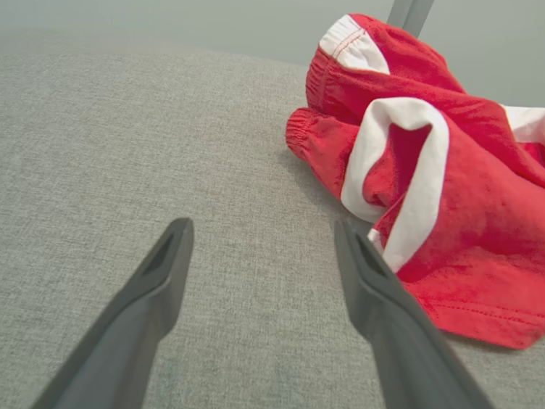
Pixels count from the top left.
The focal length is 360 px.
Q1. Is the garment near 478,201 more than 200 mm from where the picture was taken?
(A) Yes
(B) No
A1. B

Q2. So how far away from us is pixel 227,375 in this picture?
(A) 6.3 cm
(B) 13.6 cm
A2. B

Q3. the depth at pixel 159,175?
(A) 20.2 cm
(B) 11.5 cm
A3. A

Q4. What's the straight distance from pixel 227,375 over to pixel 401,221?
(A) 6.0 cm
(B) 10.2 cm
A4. B

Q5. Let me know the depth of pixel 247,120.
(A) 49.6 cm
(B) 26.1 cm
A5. B

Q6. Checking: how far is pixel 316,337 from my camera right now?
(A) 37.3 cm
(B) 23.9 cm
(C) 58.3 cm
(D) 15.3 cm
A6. D

